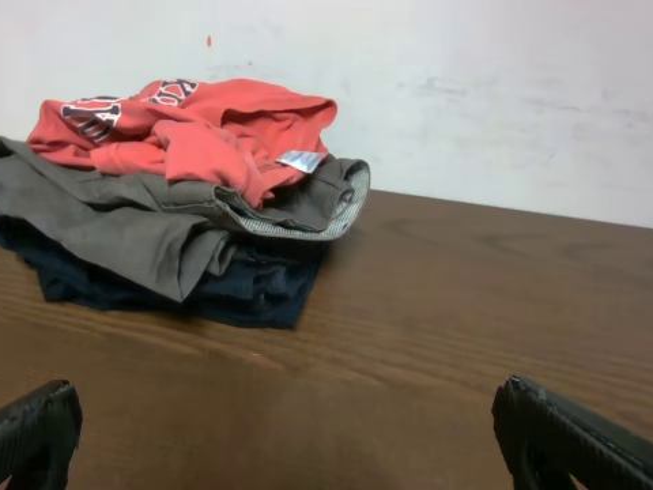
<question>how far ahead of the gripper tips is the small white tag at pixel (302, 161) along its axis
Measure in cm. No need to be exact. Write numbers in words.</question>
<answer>thirty centimetres</answer>
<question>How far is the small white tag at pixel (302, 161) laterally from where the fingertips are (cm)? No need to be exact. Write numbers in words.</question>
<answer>right by one centimetre</answer>
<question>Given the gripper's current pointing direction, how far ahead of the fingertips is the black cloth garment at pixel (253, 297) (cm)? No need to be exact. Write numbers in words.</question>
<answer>twenty centimetres</answer>
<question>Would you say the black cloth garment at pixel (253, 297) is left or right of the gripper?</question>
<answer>left</answer>
